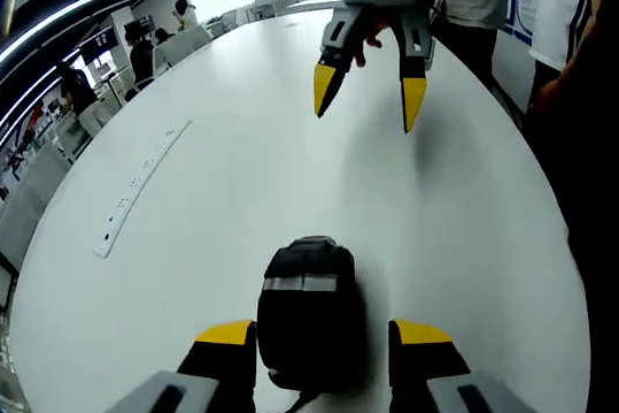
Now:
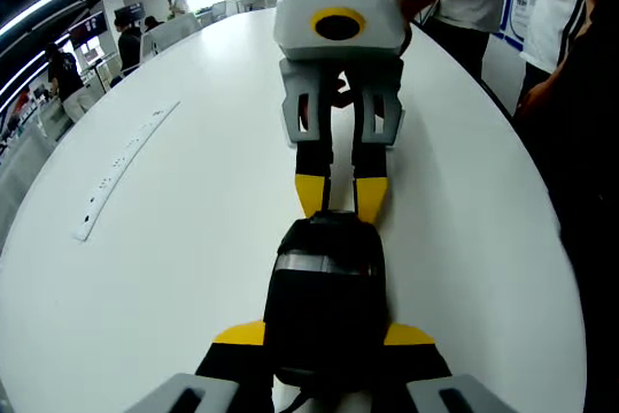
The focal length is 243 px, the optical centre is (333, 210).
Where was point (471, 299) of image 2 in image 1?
[482, 300]
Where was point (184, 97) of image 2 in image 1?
[200, 109]
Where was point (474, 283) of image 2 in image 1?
[485, 285]
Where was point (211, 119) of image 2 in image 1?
[228, 130]
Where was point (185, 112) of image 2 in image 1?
[202, 124]
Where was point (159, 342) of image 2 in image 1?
[181, 344]
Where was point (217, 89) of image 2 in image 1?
[232, 100]
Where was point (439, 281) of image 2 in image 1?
[450, 283]
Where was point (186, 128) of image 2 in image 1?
[204, 140]
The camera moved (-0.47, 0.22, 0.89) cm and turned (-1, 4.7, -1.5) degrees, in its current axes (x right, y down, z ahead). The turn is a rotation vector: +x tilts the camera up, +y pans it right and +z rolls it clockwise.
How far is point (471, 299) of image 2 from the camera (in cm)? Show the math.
Same point in image 1: (482, 300)
Lens distortion: too large to triangulate
Depth by eye ≈ 15.2 cm
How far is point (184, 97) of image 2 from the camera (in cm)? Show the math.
Same point in image 1: (200, 109)
Lens distortion: too large to triangulate
Depth by eye ≈ 35.5 cm
